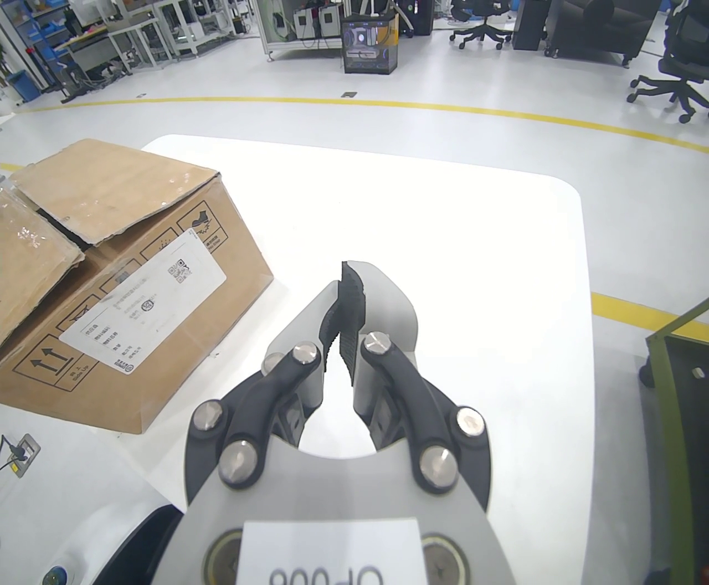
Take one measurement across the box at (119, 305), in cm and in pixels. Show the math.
Actual size ≈ 27.7 cm
Edge pixels: (92, 425), (154, 154)
Size in the image = √((154 - 92)² + (425 - 154)²) = 278 px
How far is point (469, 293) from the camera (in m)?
0.32
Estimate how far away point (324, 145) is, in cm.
174.8
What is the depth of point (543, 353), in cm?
27.1
